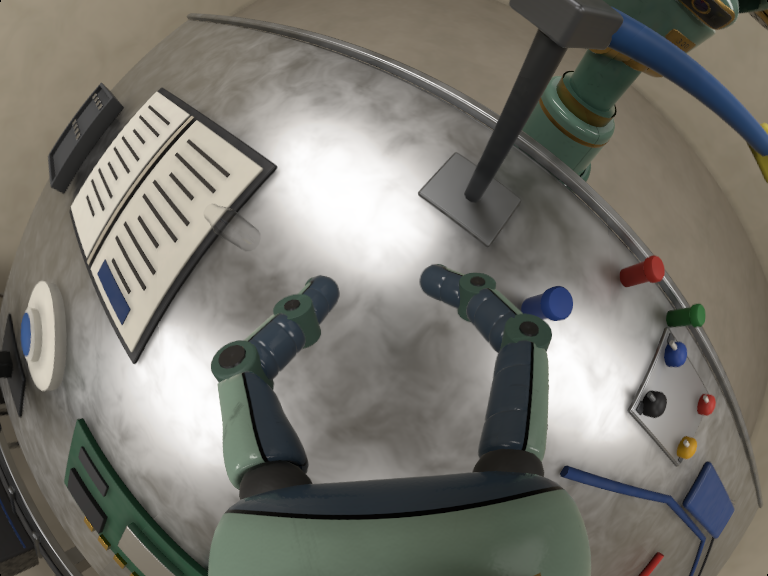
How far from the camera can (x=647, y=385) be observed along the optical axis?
256mm

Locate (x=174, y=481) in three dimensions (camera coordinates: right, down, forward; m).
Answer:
(-0.293, 0.270, 0.263)

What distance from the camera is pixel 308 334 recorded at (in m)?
0.08

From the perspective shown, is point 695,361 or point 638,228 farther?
point 638,228

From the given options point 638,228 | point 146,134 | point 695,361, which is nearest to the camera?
point 695,361

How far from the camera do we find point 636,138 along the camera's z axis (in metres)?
1.25

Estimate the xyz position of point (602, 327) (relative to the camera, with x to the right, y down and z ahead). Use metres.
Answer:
(0.268, 0.049, 0.282)

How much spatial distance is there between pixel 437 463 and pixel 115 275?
50.5 cm

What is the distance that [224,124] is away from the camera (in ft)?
1.14

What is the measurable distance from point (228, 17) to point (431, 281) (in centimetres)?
81.8

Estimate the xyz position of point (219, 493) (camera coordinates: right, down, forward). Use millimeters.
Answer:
(-211, 264, 261)

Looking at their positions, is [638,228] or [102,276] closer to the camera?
[102,276]

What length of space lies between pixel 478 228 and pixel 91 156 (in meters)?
0.82

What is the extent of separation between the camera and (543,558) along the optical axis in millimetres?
17

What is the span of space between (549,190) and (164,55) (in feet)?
3.01

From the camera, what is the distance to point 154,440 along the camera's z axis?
273 millimetres

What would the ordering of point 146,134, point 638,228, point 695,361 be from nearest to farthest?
point 695,361
point 146,134
point 638,228

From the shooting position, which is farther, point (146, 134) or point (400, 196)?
point (146, 134)

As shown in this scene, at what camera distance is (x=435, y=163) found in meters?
0.32

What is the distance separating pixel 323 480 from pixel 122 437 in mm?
340

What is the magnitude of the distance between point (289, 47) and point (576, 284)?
593 mm

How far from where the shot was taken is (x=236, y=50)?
0.38m

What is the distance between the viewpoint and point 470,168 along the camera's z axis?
309 mm
